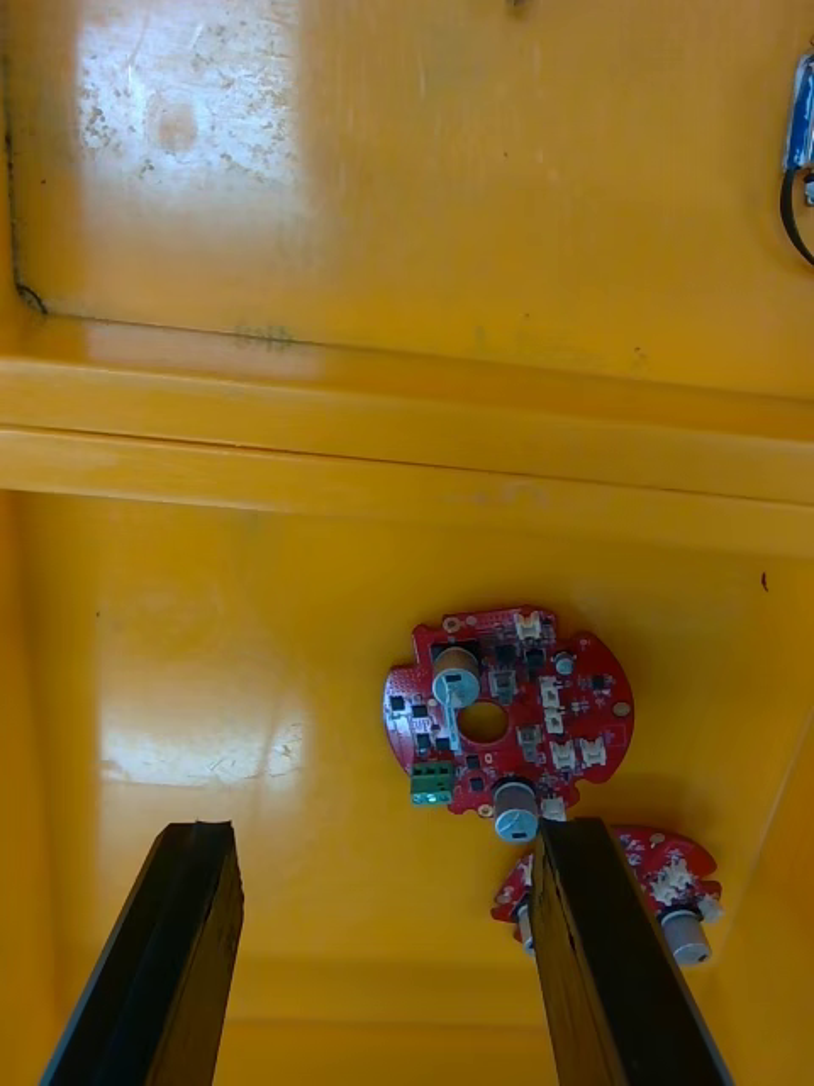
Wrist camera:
What's the camera depth reading for the circuit board at [560, 710]? Roughly is fine.
Answer:
Somewhere near 24 cm.
Determine the physical width of the circuit board at [560, 710]. Roughly is fine.
Answer:
Just about 9 cm.
